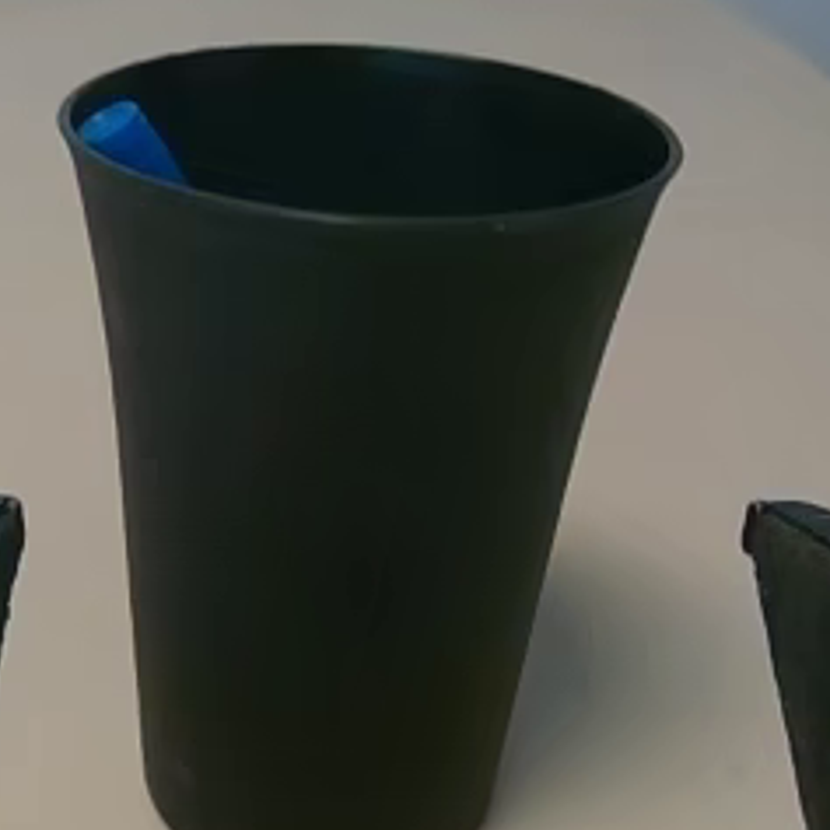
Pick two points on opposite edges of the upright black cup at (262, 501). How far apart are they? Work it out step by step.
Physical size ≈ 12.7 cm
Endpoints: (167, 824), (397, 49)
Apparent size = √((397 − 167)² + (824 − 49)²) = 808 px
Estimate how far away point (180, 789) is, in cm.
20.8
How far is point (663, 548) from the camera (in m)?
0.297
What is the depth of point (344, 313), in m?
0.156
